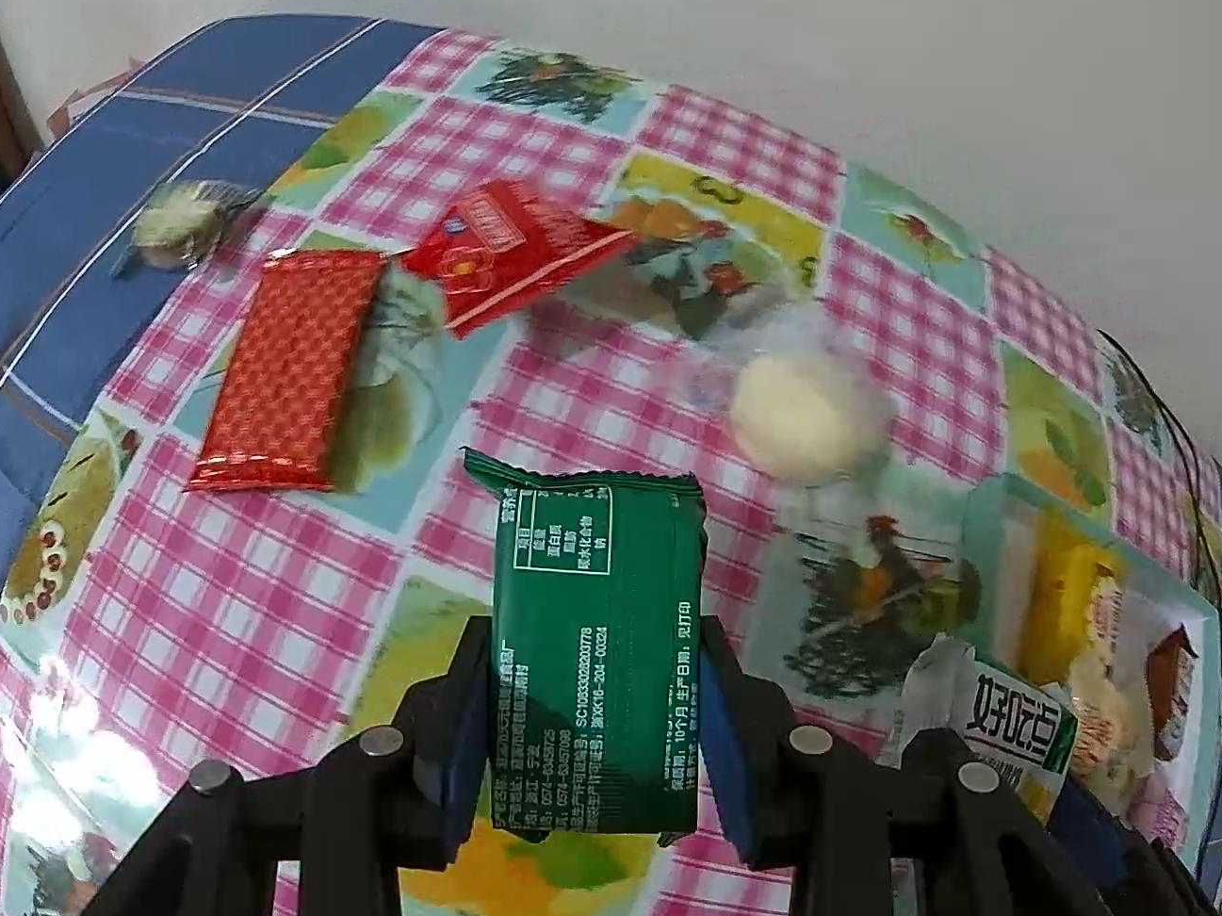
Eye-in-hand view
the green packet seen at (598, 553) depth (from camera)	10.8 centimetres
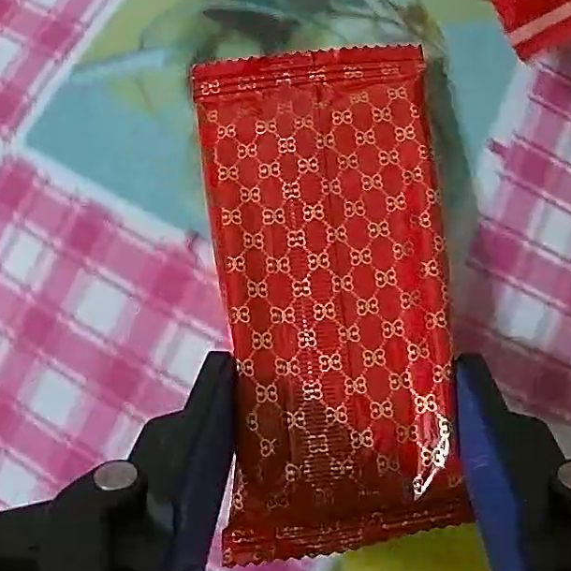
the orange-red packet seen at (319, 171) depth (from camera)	12.6 centimetres
